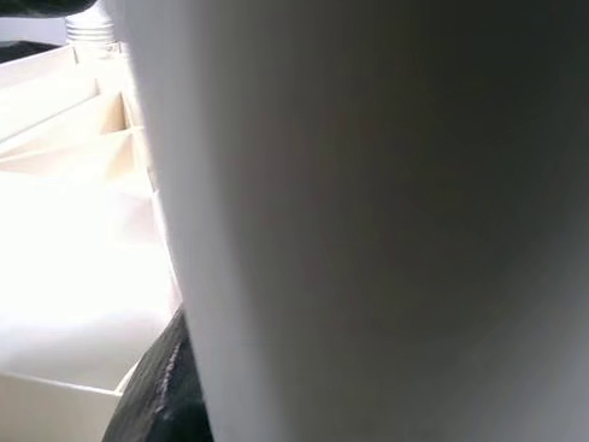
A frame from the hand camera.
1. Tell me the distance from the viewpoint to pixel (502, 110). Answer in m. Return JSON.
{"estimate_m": 0.042}
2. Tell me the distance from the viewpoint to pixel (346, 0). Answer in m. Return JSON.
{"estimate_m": 0.040}
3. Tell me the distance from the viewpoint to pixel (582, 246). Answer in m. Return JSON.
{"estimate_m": 0.048}
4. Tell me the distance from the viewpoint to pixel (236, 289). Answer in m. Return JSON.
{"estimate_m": 0.055}
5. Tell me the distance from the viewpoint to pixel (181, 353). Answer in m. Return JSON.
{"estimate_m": 0.065}
